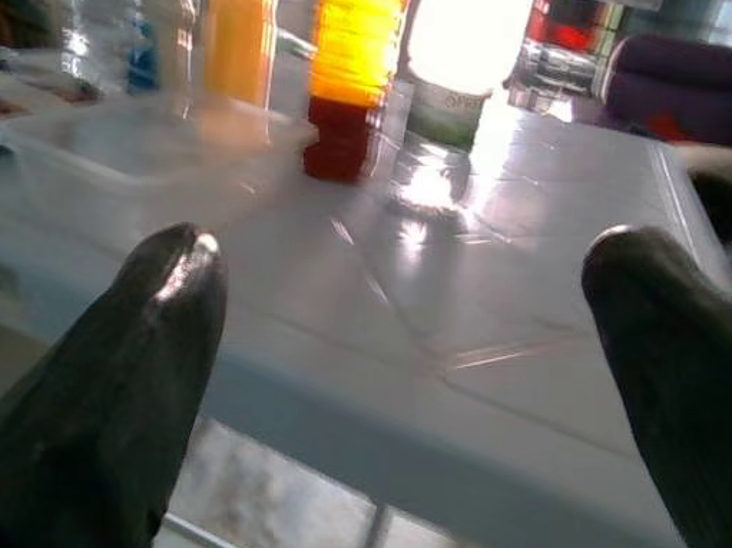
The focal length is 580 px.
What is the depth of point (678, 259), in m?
0.09
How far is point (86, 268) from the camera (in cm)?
28.2
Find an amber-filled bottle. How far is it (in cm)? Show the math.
Position in the image: (363, 2)
Endpoints: (316, 33), (398, 46)
Size in pixels = sqrt((398 - 316)^2 + (46 - 33)^2) = 83 px
Real size: about 6.0 cm
Distance = focal length * real size / size in pixels = 580 * 6.0 / 83 = 41.9 cm
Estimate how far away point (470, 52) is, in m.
0.40
